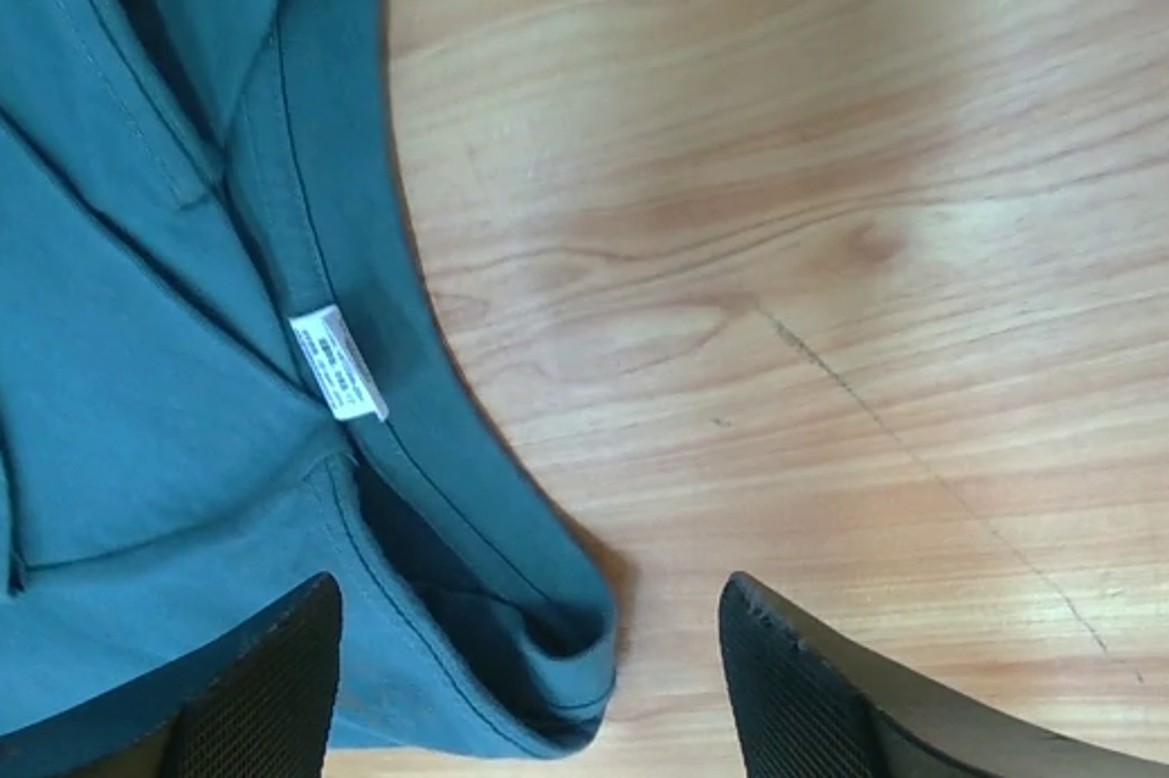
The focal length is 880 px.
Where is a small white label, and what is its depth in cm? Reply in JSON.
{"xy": [351, 392], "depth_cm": 20.3}
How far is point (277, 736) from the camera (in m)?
0.111
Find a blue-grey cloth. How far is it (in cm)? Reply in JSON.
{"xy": [111, 165], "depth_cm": 18.0}
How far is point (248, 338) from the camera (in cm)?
20.5
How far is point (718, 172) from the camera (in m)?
0.164
